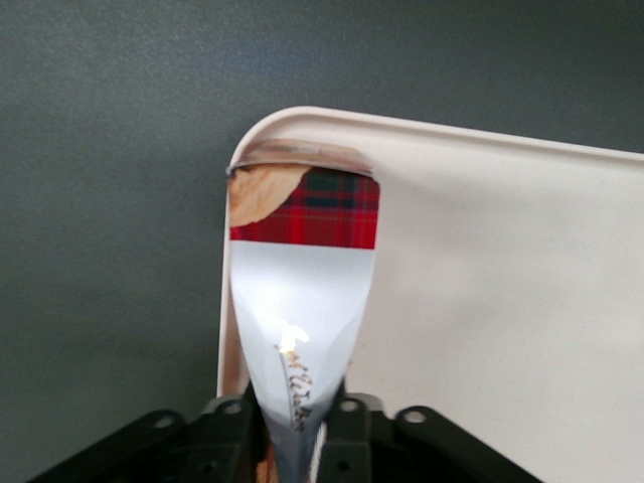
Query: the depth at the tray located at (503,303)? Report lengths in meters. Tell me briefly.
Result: Roughly 0.21 meters.
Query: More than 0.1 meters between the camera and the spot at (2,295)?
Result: yep
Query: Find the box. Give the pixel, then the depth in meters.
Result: (303,273), 0.12 meters
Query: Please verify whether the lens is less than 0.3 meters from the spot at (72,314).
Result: yep
